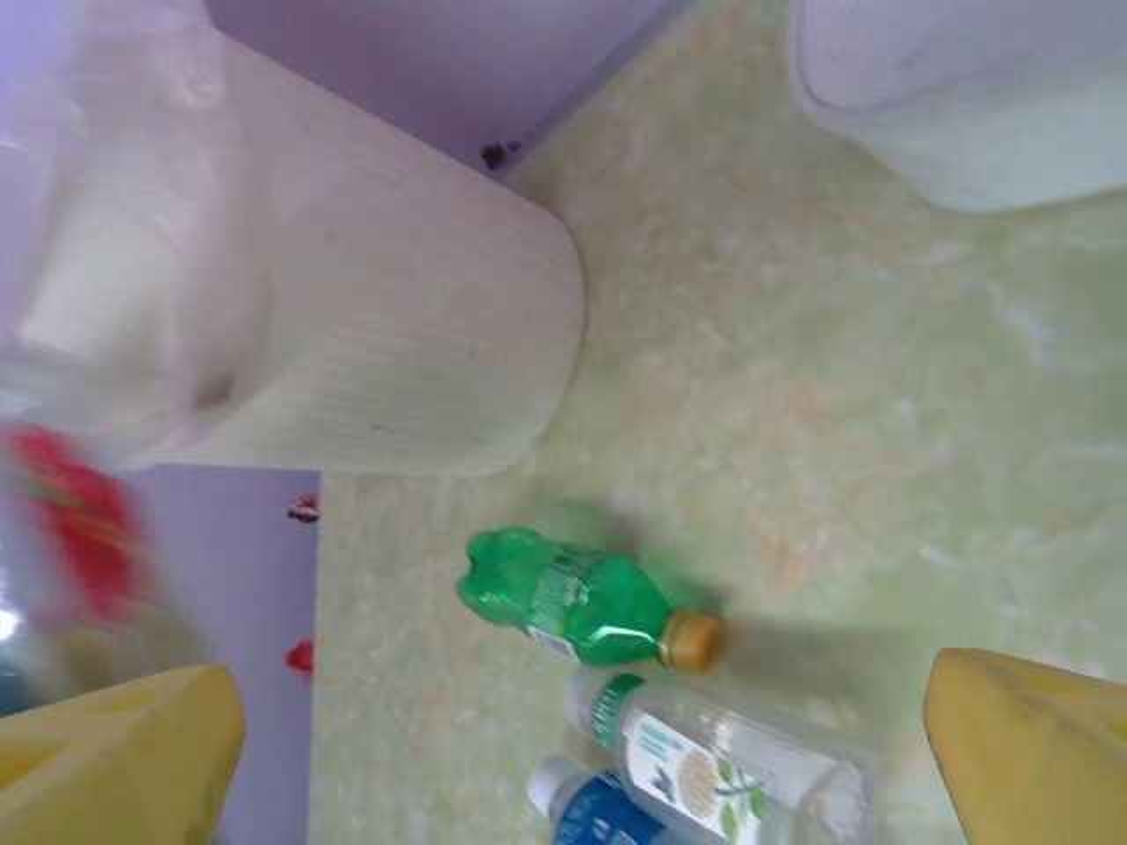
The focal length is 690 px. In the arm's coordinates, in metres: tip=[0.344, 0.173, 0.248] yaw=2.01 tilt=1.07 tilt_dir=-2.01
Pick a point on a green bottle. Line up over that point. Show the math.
Green bottle: pixel (585, 602)
Where the gripper would land: (1092, 648)
Error right in the picture ≈ -0.202 m
Error up in the picture ≈ 0.026 m
Picture right, in the arm's axes = (cos(yaw), sin(yaw)) = (cos(2.01), sin(2.01)) = (-0.425, 0.905)
Picture up, in the arm's axes = (-sin(yaw), cos(yaw)) = (-0.905, -0.425)
Move = error right × picture right + error up × picture up = -0.202 × (-0.425, 0.905) + 0.026 × (-0.905, -0.425) = (0.062, -0.194) m
New position = tip + move = (0.344, 0.173) + (0.062, -0.194) = (0.406, -0.021) m
Length of the move = √(0.062² + (-0.194)²) = 0.204 m
Lined up before the move (within 0.02 m)? 0.204 ≥ 0.02, so no
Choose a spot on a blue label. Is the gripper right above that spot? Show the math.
Blue label: pixel (601, 817)
Where the gripper would land: (1092, 648)
Error right in the picture ≈ -0.195 m
Error up in the picture ≈ -0.073 m
Picture right, in the arm's axes = (cos(yaw), sin(yaw)) = (cos(2.01), sin(2.01)) = (-0.425, 0.905)
Picture up, in the arm's axes = (-sin(yaw), cos(yaw)) = (-0.905, -0.425)
Move = error right × picture right + error up × picture up = -0.195 × (-0.425, 0.905) + (-0.073) × (-0.905, -0.425) = (0.149, -0.145) m
New position = tip + move = (0.344, 0.173) + (0.149, -0.145) = (0.493, 0.028) m
Length of the move = √(0.149² + (-0.145)²) = 0.208 m
Lined up (within 0.02 m)? 0.208 ≥ 0.02, so no
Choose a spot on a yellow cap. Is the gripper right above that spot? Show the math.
Yellow cap: pixel (694, 634)
Where the gripper would land: (1092, 648)
Error right in the picture ≈ -0.154 m
Error up in the picture ≈ 0.009 m
Picture right, in the arm's axes = (cos(yaw), sin(yaw)) = (cos(2.01), sin(2.01)) = (-0.425, 0.905)
Picture up, in the arm's axes = (-sin(yaw), cos(yaw)) = (-0.905, -0.425)
Move = error right × picture right + error up × picture up = -0.154 × (-0.425, 0.905) + 0.009 × (-0.905, -0.425) = (0.057, -0.143) m
New position = tip + move = (0.344, 0.173) + (0.057, -0.143) = (0.401, 0.030) m
Length of the move = √(0.057² + (-0.143)²) = 0.154 m
Lined up (within 0.02 m)? 0.154 ≥ 0.02, so no
